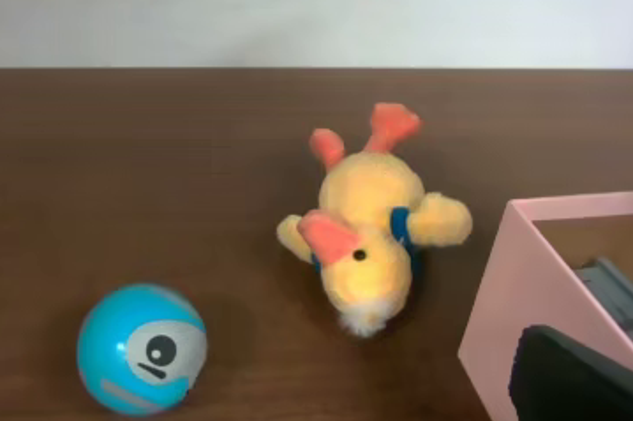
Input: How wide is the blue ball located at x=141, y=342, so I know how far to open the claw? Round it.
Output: roughly 5 cm
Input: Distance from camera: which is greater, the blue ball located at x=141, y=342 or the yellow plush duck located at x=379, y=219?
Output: the yellow plush duck
